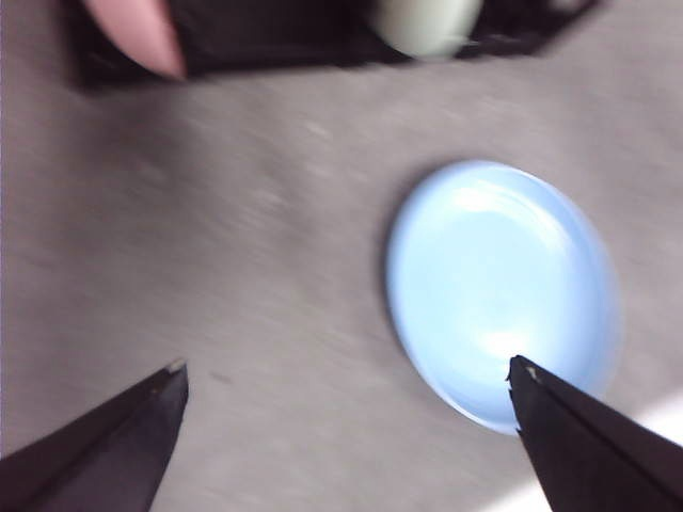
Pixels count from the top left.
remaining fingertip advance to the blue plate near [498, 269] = 25.8 centimeters
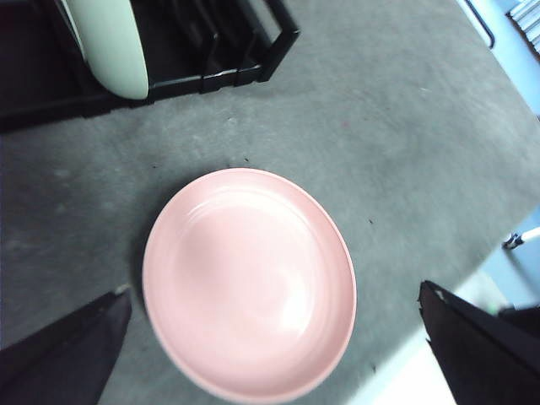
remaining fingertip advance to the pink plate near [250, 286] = 19.7 centimeters
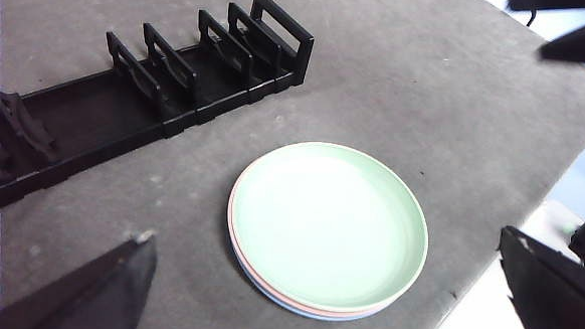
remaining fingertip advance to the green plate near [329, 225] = 32.5 centimeters
